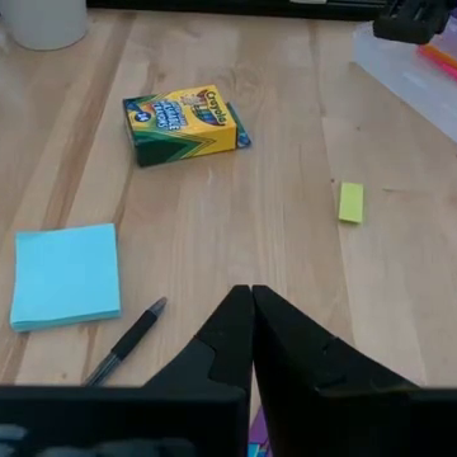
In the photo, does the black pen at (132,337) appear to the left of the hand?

yes

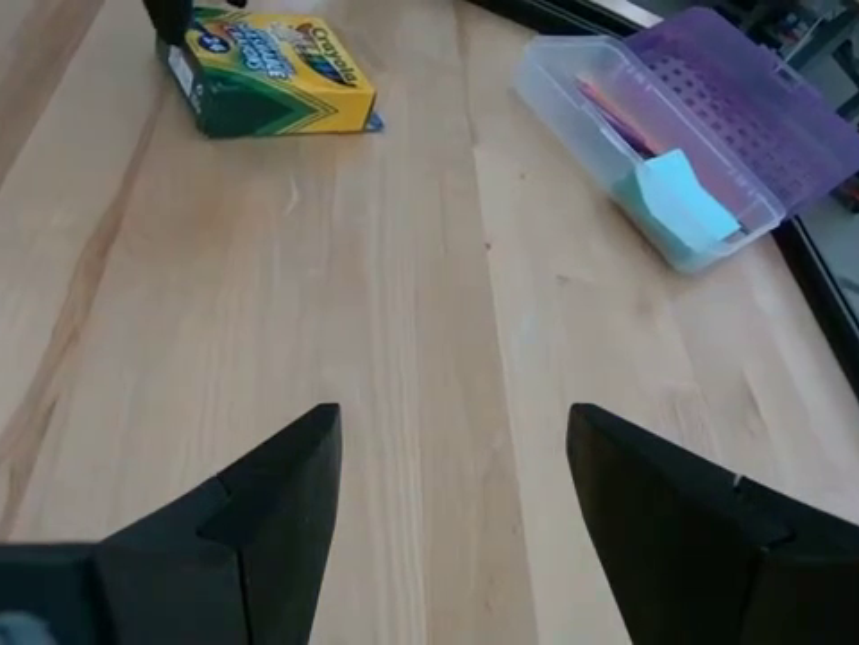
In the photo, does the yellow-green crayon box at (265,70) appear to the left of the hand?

yes

